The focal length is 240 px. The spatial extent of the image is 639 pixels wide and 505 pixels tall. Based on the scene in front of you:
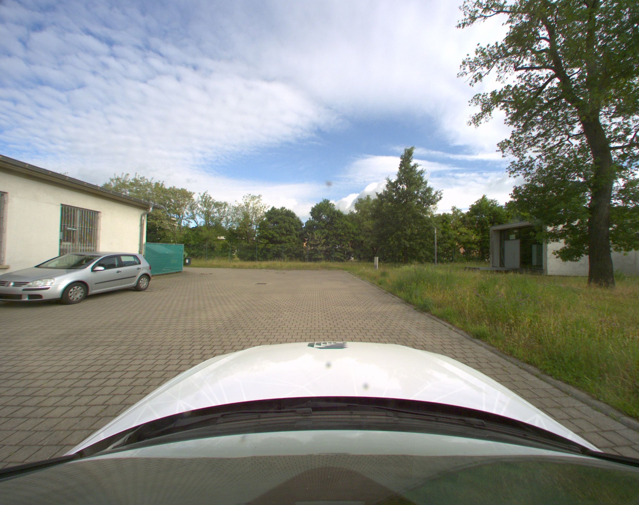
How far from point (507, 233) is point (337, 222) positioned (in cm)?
2380

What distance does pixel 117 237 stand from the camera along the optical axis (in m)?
11.6

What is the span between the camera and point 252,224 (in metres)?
41.6

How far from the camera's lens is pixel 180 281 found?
41.2 ft

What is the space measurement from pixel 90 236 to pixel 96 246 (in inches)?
18.4

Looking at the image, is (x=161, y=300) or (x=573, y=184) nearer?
(x=161, y=300)

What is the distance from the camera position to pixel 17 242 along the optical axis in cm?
771

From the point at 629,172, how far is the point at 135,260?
2255cm

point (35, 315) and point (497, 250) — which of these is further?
point (497, 250)

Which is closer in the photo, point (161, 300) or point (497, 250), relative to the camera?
point (161, 300)

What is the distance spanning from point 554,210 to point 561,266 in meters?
11.9

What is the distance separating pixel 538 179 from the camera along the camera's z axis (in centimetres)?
1107

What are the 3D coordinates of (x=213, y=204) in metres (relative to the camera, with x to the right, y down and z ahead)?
(-19.58, -8.21, 42.50)

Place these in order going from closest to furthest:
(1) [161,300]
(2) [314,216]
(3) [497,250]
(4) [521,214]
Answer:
(1) [161,300], (4) [521,214], (3) [497,250], (2) [314,216]

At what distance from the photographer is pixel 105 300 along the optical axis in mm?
7420

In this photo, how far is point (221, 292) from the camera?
9.60 meters

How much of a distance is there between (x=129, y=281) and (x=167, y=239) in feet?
115

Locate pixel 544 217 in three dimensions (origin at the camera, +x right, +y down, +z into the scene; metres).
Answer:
(11.27, -1.70, 12.21)

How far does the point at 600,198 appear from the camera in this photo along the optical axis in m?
10.0

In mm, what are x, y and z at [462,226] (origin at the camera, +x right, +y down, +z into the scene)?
(23401, -4151, 40341)

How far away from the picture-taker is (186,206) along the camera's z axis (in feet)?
143

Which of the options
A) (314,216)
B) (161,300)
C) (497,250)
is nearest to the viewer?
(161,300)

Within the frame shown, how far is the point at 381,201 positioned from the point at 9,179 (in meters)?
26.3
